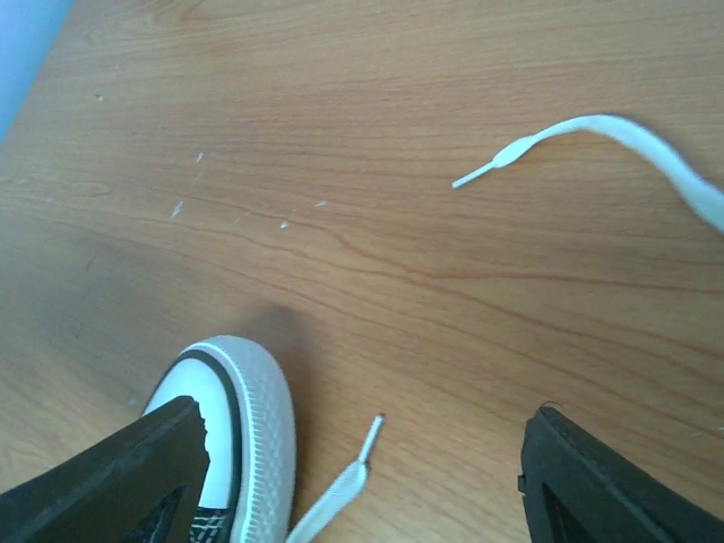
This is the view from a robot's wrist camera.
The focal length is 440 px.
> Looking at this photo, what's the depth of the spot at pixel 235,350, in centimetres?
17.9cm
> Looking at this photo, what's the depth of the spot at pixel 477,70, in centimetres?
20.0cm
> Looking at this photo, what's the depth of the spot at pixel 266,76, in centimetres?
28.7cm
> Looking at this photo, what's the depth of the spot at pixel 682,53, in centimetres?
15.6cm
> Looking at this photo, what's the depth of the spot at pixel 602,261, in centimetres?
14.9cm
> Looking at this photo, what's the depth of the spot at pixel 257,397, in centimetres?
16.7cm
